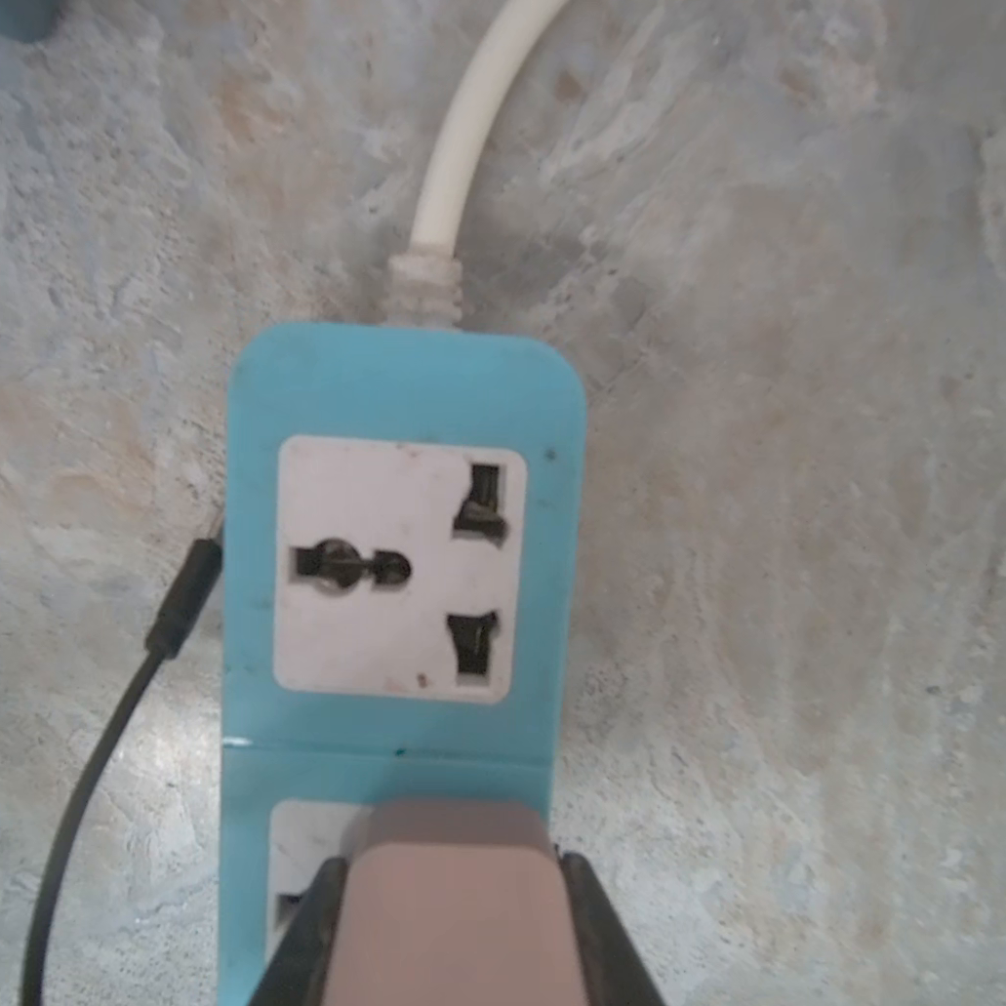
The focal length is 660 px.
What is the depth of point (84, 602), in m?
0.122
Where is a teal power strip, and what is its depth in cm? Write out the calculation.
Pixel: (337, 383)
Edge pixels: (223, 681), (561, 689)
Size in the image = sqrt((561 - 223)^2 + (689 - 681)^2) = 338 px
True size: about 4.6 cm
Depth = focal length * true size / size in the image = 660 * 4.6 / 338 = 9.0 cm
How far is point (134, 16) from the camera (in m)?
0.108
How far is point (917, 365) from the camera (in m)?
0.124
